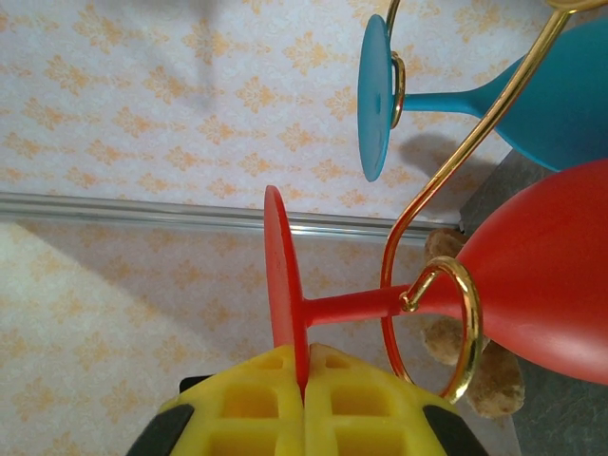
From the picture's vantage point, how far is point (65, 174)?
647 millimetres

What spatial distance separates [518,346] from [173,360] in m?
0.596

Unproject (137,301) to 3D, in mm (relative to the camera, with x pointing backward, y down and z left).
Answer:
(-646, 134, 298)

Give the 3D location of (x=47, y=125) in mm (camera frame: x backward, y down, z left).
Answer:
(-555, -149, 392)

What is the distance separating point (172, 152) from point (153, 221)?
7.07 inches

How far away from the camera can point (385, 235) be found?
767mm

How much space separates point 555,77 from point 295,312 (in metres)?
0.163

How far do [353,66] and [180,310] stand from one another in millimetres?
482

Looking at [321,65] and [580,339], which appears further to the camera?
[321,65]

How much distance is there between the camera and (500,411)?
0.457 metres

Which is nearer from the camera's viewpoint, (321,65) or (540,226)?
(540,226)

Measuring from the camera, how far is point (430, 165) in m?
0.630

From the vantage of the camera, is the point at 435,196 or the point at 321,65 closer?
the point at 321,65

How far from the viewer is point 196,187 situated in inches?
26.82

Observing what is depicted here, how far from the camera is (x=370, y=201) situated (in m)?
0.721

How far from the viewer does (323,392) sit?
68 millimetres

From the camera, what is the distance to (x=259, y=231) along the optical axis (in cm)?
74.3

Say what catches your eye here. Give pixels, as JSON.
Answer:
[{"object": "red plastic wine glass", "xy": [532, 275]}]
